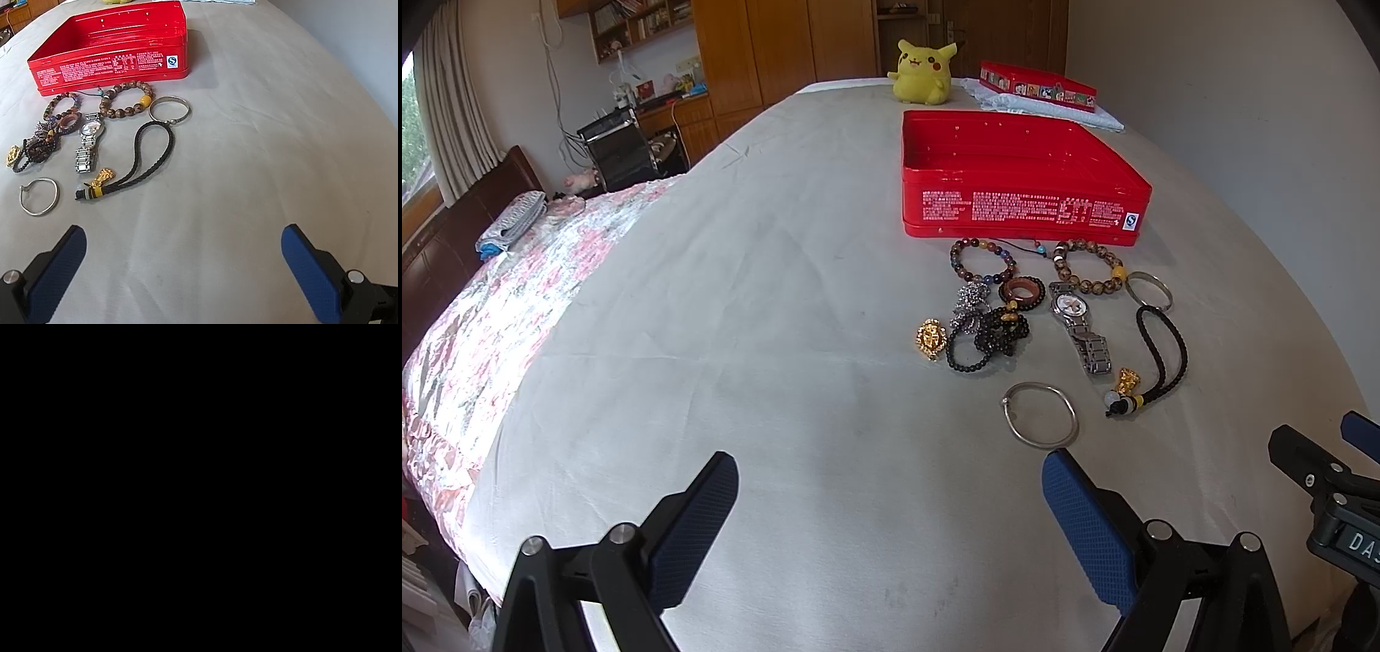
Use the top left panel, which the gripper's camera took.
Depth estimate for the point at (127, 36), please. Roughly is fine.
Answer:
approx. 444 millimetres
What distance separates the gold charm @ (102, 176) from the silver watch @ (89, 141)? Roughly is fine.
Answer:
approx. 54 millimetres
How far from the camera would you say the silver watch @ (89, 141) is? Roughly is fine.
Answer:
approx. 244 millimetres
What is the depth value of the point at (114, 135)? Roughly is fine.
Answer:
approx. 255 millimetres
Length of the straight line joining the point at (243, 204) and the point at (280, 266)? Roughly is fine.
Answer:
approx. 64 millimetres
